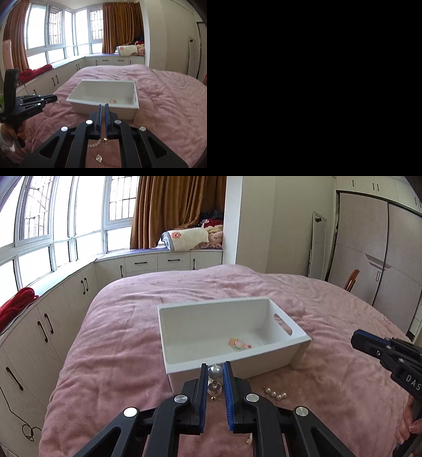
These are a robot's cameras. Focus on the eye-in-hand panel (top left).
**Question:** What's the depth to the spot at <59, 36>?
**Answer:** 165.4 cm

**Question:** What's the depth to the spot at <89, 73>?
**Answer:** 77.9 cm

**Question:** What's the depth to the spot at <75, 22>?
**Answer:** 197.6 cm

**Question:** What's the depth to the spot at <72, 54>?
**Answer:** 237.3 cm

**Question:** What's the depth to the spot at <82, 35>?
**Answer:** 219.7 cm

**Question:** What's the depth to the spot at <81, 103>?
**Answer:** 29.1 cm

